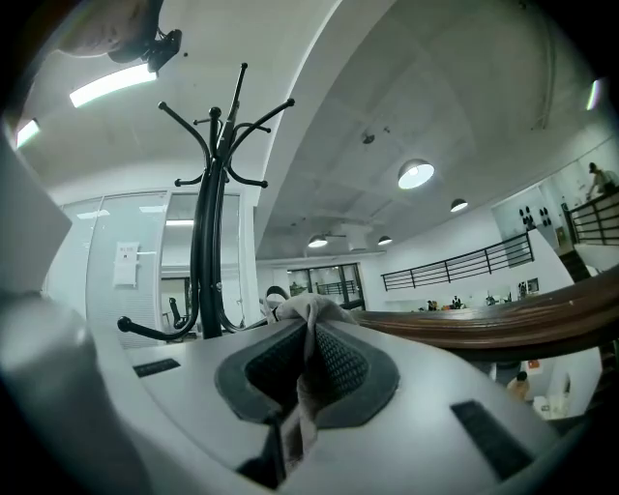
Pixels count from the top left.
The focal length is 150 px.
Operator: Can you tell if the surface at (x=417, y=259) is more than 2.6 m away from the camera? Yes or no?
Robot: yes
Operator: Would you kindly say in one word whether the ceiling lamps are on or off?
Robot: On
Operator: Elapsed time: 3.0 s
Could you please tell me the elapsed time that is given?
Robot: 3.0 s
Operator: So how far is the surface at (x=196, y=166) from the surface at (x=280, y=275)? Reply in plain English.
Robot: Going straight from the surface at (x=196, y=166) to the surface at (x=280, y=275) covers 3.93 m.
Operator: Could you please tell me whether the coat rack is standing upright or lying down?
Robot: The coat rack is standing upright.
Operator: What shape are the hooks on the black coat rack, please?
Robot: Curved, with rounded tips
